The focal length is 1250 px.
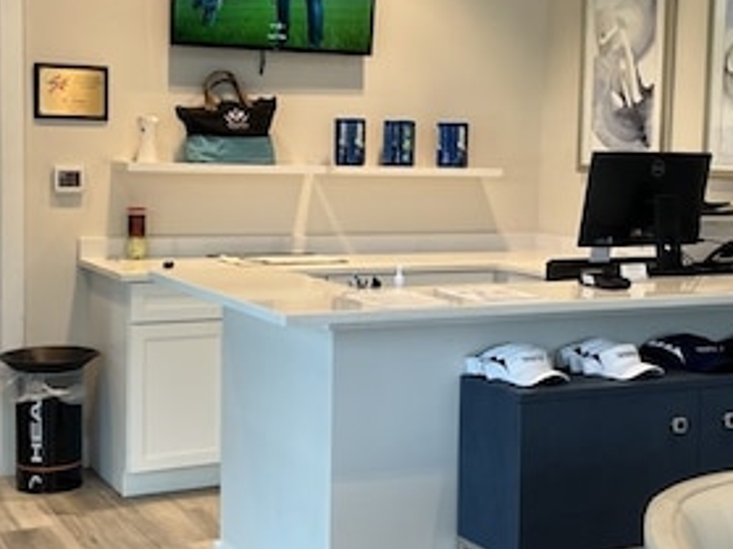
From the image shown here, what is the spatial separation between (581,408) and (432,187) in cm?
291

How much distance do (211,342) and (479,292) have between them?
1.70 meters

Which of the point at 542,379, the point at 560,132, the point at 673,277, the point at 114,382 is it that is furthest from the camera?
the point at 560,132

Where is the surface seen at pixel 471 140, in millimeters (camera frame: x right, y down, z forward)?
(517, -657, 6109)

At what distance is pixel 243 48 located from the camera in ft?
18.0

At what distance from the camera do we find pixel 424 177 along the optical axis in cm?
598

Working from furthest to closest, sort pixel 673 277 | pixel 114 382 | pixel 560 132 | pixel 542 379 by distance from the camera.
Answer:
pixel 560 132 → pixel 114 382 → pixel 673 277 → pixel 542 379

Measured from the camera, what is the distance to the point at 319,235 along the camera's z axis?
581 centimetres

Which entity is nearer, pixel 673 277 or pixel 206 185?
pixel 673 277

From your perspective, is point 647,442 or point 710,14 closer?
point 647,442

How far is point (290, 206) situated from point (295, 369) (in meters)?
2.36

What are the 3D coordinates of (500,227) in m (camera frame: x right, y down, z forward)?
(0.68, -0.24, 6.27)

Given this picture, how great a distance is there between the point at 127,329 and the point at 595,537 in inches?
87.9

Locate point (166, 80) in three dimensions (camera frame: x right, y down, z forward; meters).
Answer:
(-0.85, -0.83, 5.38)

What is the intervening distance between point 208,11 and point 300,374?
7.90ft

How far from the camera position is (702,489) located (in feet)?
8.03

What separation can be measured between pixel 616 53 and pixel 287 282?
103 inches

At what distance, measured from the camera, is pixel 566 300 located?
3.48 meters

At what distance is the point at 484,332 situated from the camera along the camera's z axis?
3.48 meters

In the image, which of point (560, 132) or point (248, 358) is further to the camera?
point (560, 132)

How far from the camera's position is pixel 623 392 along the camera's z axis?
3337 millimetres

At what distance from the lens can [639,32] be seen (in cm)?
558

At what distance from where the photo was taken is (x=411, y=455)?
3.40 metres
